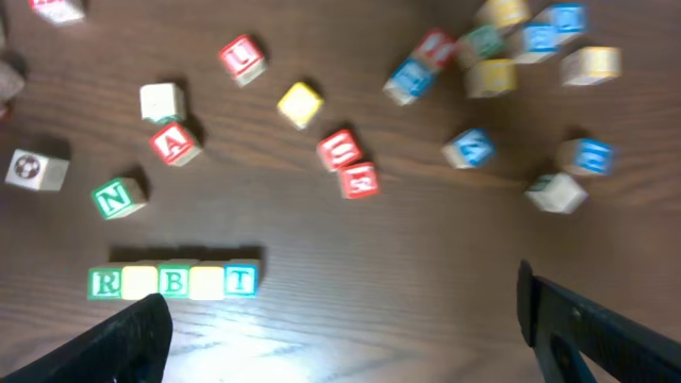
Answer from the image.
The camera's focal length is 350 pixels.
### How far is point (413, 185) from me, looking through this camera?
About 14.5 inches.

### How far off is point (48, 163) from whoever took this picture?
About 12.3 inches.

### Point (110, 234) is how far from point (302, 222)?
About 7.5 inches.

### Estimate depth: point (177, 181).
About 13.7 inches.

